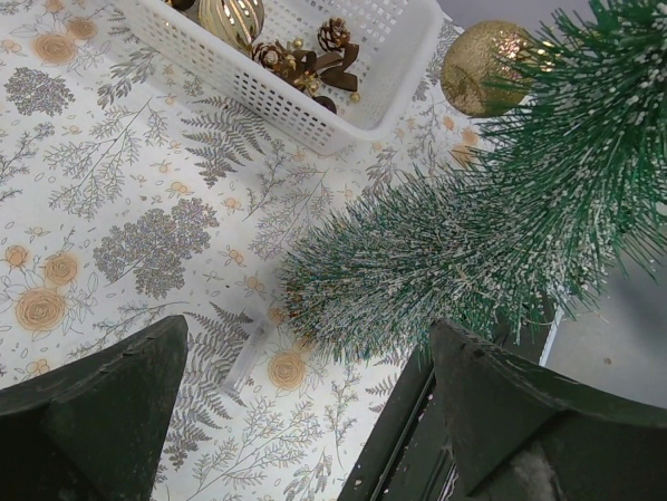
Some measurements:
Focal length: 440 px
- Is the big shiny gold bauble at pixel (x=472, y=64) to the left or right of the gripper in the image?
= right
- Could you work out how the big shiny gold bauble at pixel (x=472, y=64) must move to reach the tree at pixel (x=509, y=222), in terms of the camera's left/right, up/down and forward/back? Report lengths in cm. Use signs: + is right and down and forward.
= (2.2, 6.1, 1.7)
